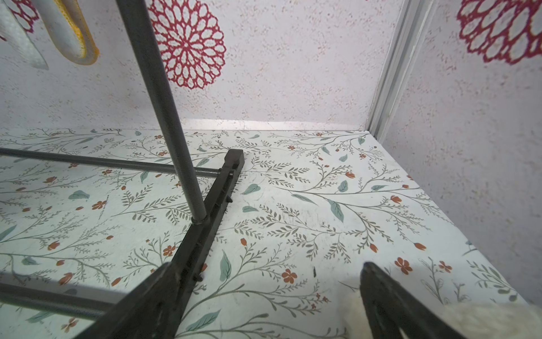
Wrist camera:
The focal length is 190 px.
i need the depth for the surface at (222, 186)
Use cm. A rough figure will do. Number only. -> 27
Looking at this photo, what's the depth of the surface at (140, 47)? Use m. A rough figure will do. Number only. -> 0.13
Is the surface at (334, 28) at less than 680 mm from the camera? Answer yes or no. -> Yes
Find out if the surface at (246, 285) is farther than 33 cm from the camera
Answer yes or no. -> No
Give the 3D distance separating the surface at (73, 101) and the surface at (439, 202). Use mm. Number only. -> 822
